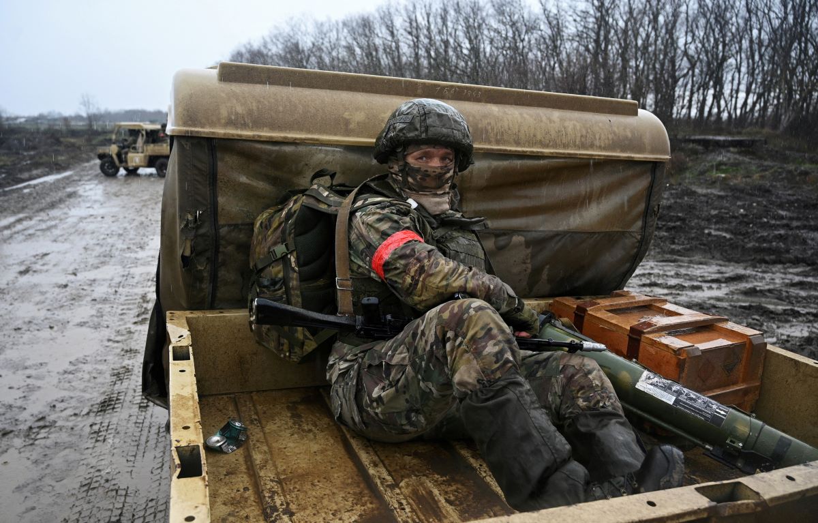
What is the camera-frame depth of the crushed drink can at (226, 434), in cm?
263.5
